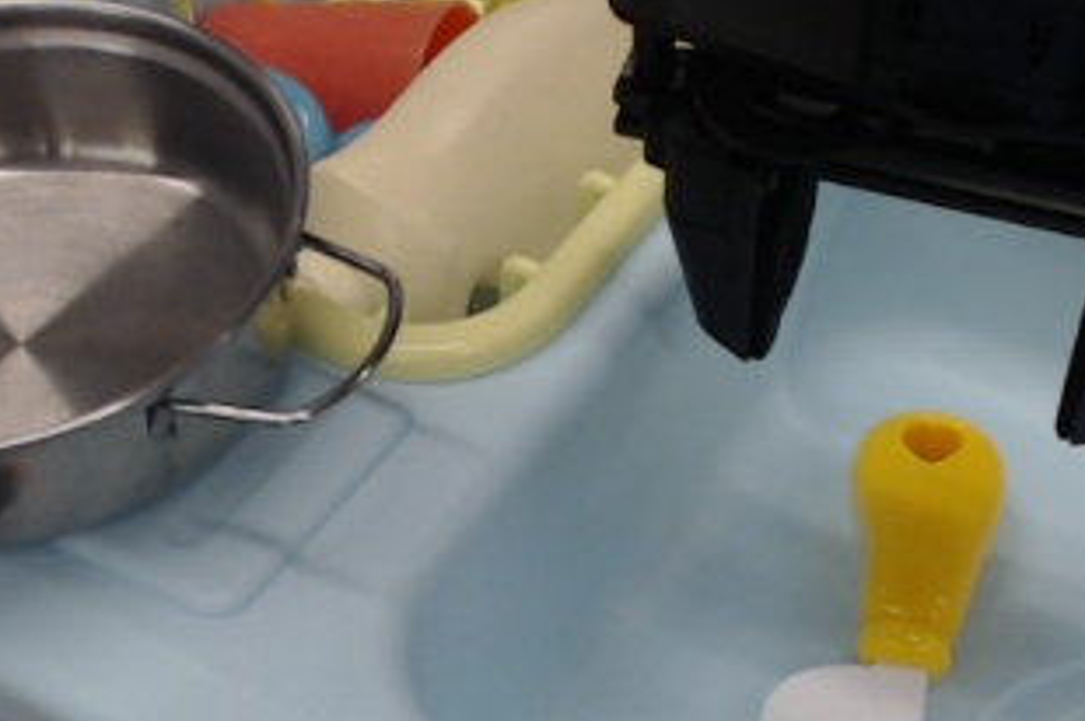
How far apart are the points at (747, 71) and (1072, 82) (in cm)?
4.8
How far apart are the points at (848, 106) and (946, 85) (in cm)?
2.8
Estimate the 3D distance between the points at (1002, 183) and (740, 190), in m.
0.036
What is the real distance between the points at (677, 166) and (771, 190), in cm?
1.5
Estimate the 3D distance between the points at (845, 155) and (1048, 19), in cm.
4.7
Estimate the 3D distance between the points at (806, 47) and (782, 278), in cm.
6.1
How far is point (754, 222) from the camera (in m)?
0.306
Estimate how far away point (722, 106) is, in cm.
29.9
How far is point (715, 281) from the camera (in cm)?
32.1
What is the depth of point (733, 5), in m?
0.290
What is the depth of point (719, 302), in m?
0.325
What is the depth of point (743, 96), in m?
0.298
